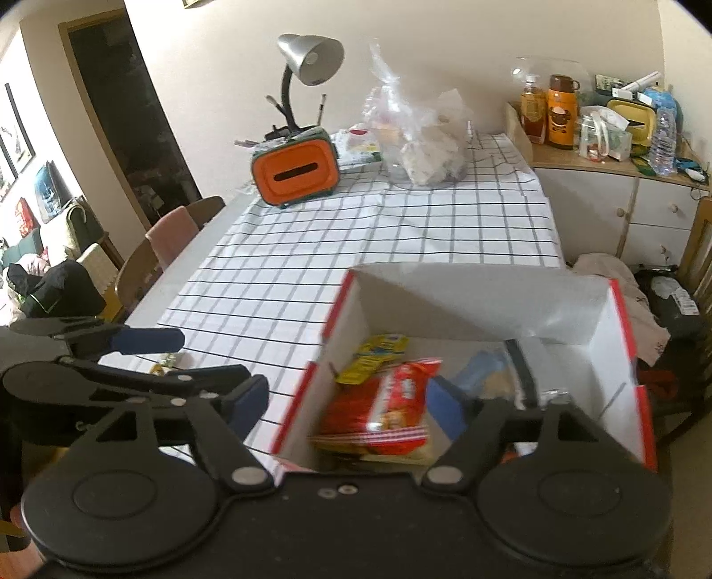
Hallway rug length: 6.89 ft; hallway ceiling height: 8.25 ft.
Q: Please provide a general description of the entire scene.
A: A black robotic gripper extends into view over a table, near an open box with a white interior that holds several colourful packages. A desk lamp, an orange-fronted object and a filled plastic bag are at the far end of the table. Chairs are visible to the left, and a cabinet crowded with bottles and other items stands against the wall to the right.
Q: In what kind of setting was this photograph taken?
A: It was taken indoors, in what appears to be a home with a dining table.
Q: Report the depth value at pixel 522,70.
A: 65.3 cm
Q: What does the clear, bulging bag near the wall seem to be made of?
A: Thin transparent plastic
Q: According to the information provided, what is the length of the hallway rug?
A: The hallway rug is 6.89 ft long.
